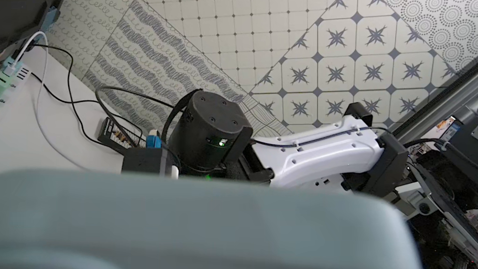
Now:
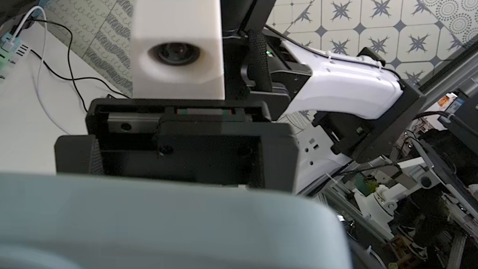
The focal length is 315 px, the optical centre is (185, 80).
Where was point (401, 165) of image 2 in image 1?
[399, 190]
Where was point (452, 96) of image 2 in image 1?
[447, 123]
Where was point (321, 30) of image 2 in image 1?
[318, 56]
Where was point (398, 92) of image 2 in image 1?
moved
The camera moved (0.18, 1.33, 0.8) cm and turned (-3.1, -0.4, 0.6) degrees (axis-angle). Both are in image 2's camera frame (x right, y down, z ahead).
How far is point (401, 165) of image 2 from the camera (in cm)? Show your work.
Match in image 1: (399, 190)
Lens distortion: small, but non-square pixels can throw off triangulation
Depth by eye ≈ 89.5 cm
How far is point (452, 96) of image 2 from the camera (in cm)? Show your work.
Match in image 1: (447, 123)
Lens distortion: small
With the camera's turn undone = (447, 123) rotated by (3.1, 0.4, -0.6) degrees = (450, 103)
Parallax in y = 103 − 96 = 7 px, too small to triangulate
Depth by eye ≈ 72.8 cm
